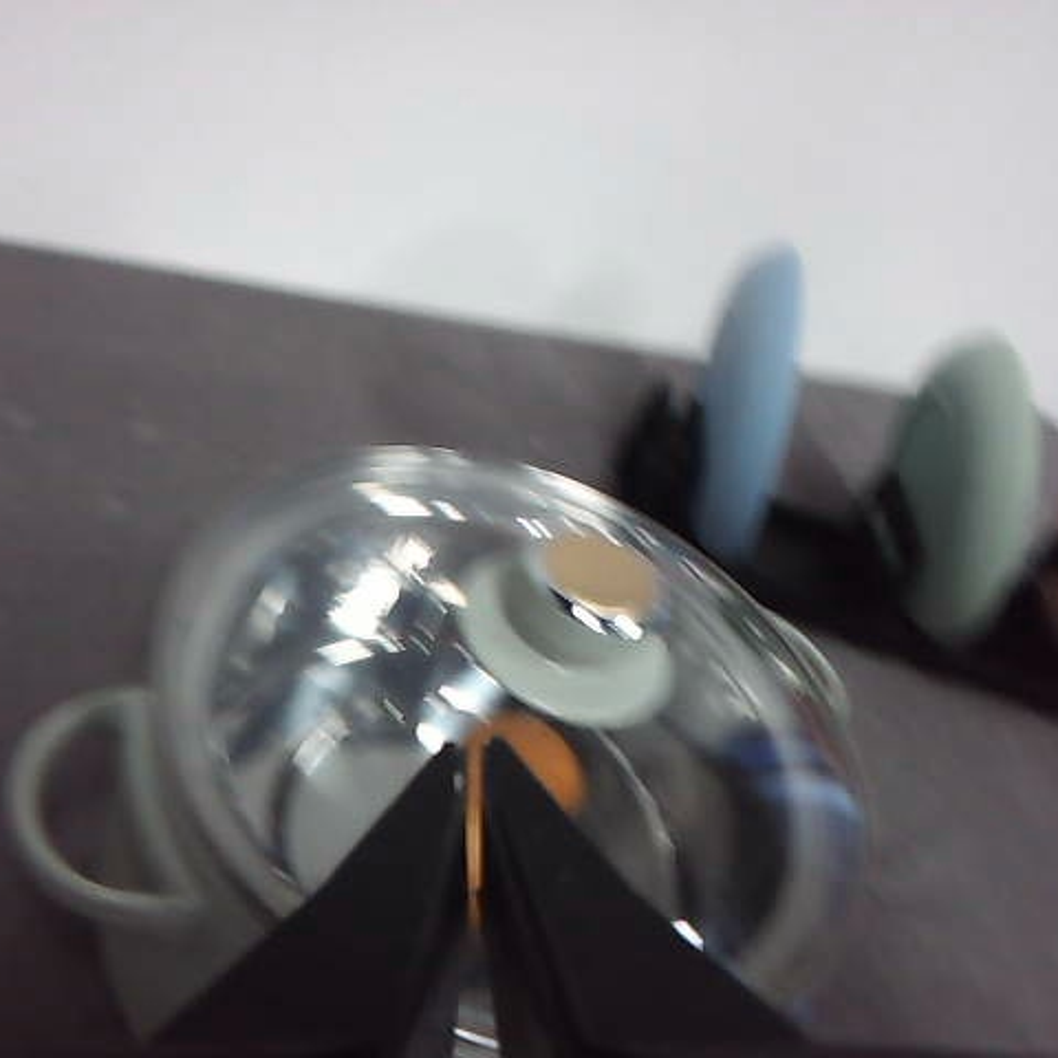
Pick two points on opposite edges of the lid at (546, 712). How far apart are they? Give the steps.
Actual span ≈ 24.7 cm
Edge pixels: (158, 649), (850, 763)
Apparent span = √((850 − 158)² + (763 − 649)²) = 701 px
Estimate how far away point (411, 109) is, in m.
0.710
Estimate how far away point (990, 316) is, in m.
1.017
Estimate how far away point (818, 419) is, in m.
0.940
